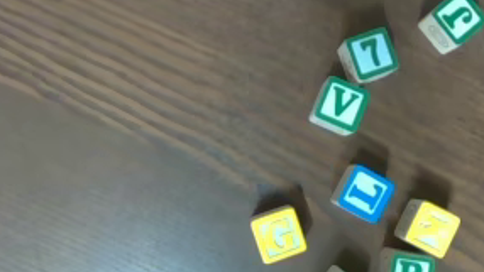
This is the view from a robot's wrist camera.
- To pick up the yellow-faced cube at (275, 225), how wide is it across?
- ~3.0 cm
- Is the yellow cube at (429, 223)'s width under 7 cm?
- yes
